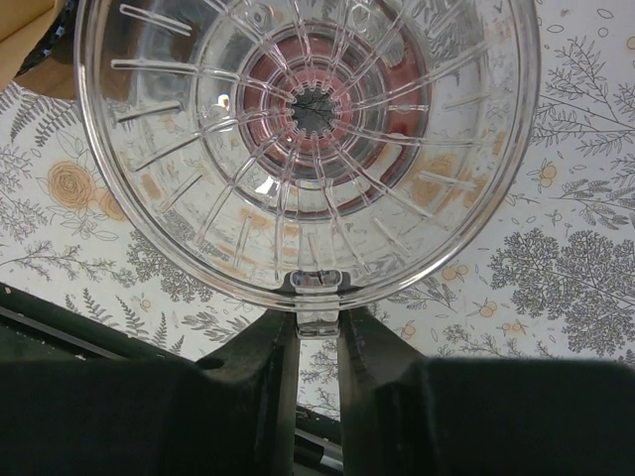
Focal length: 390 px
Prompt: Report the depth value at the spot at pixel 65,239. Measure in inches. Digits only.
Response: 13.1

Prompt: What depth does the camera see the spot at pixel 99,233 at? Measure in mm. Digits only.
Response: 328

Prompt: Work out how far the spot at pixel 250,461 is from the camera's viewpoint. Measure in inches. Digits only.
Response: 2.3

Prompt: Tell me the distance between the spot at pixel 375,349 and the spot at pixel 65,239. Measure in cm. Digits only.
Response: 34.1

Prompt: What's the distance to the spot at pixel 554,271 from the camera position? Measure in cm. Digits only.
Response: 31.2

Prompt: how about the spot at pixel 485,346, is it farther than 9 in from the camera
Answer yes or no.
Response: Yes

